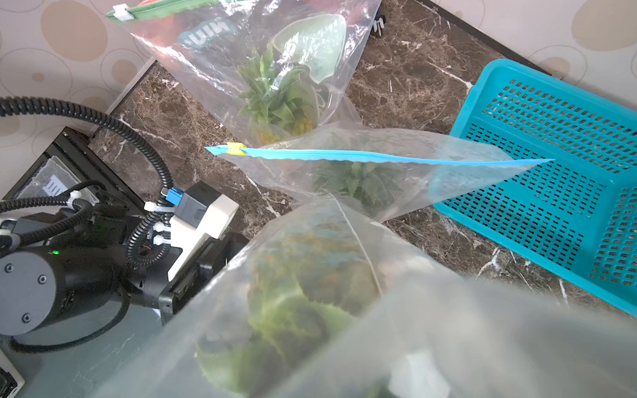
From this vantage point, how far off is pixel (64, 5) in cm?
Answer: 43.5 centimeters.
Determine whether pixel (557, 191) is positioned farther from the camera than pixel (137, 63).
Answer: No.
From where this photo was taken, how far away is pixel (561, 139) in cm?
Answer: 44.6 centimeters.
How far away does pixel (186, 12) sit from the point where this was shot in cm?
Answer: 22.5 centimeters.
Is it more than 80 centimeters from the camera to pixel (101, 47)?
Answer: No.
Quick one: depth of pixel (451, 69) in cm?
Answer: 51.5 centimeters.
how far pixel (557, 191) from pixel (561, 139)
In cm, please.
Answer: 9.0 centimeters.
